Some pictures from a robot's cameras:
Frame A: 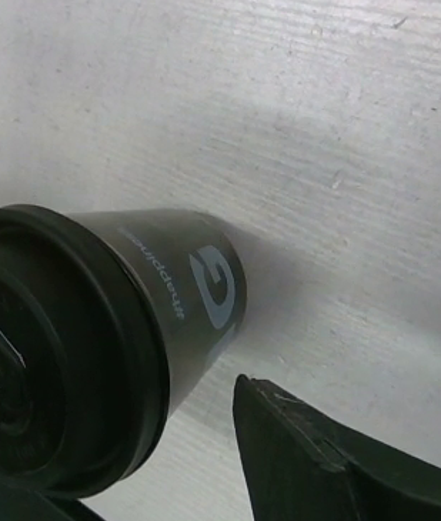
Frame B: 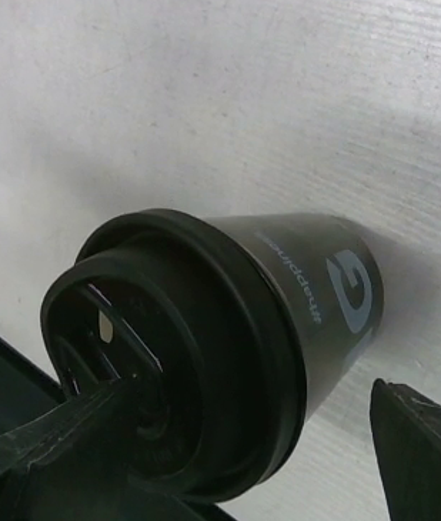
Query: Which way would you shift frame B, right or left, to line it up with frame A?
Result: Left
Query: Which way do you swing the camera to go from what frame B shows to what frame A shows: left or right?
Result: Right
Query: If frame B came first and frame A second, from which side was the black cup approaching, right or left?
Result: Right
